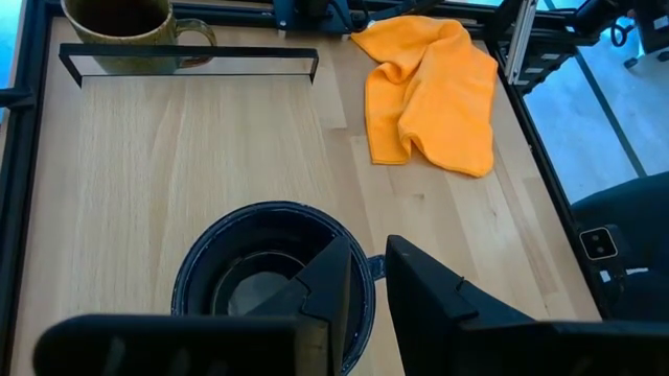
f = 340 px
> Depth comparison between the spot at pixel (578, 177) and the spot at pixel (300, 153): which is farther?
the spot at pixel (578, 177)
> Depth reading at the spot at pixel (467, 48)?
610 mm
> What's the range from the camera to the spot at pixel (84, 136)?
266 mm
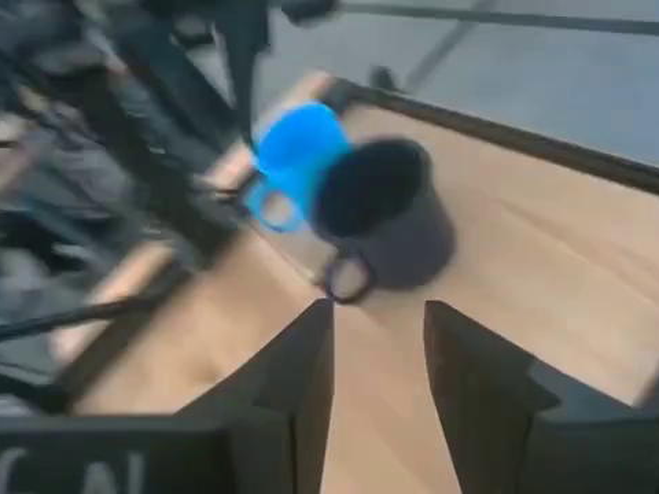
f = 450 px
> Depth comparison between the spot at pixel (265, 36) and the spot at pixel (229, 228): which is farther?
the spot at pixel (229, 228)
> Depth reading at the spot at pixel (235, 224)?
791 mm
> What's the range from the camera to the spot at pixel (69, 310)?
704 mm
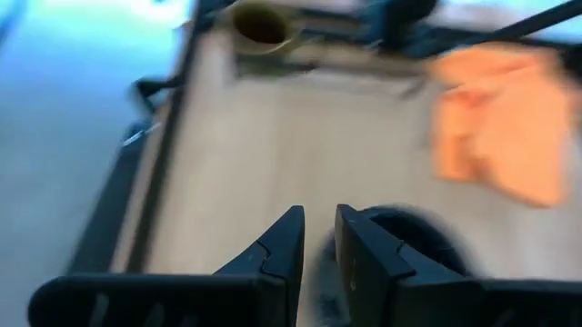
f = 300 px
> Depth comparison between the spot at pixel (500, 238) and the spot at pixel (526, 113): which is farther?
the spot at pixel (526, 113)
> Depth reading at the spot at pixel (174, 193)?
417 mm
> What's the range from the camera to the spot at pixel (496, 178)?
459 mm
